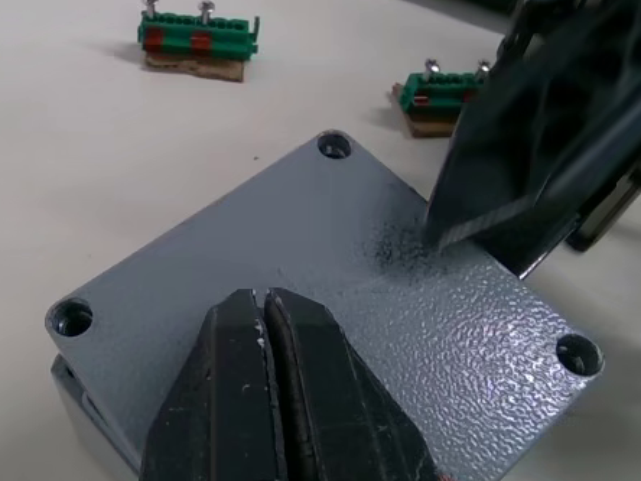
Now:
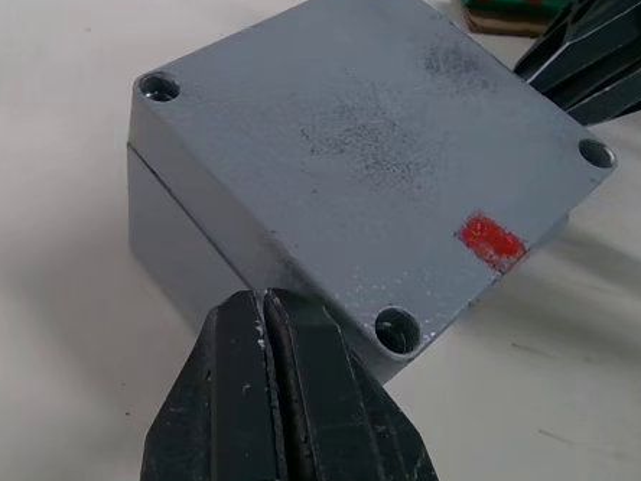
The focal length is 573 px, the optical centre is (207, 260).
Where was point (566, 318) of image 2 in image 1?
[538, 462]
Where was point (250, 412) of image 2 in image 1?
on the gripper
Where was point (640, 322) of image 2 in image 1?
[615, 456]
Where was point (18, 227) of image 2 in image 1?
out of view
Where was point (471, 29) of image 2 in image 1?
[414, 139]
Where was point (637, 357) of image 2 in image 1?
out of view
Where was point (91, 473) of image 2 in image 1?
out of view
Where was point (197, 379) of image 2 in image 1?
on the gripper
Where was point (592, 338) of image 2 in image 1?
out of view
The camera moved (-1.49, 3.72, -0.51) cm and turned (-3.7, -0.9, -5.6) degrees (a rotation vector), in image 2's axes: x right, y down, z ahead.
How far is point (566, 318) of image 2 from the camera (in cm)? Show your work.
Match in image 1: (538, 462)
Lens distortion: small
Corrected for the turn = (538, 462) rotated by (3.7, 0.9, 5.6) degrees = (523, 454)
Disparity in y = 454 − 318 = 136 px
Pixels from centre = 454 − 260 = 194 px
Depth = (focal length × move down − pixels from centre × move ahead) ÷ disparity = (573 × 3.72 − 194 × (-0.51)) ÷ 136 = (2131.56 − (-98.94)) ÷ 136 = 2230.5 ÷ 136 = 16.4 cm
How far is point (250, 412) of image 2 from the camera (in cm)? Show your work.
Match in image 1: it moves with the camera, so can't triangulate
Depth by eye ≈ 6.5 cm
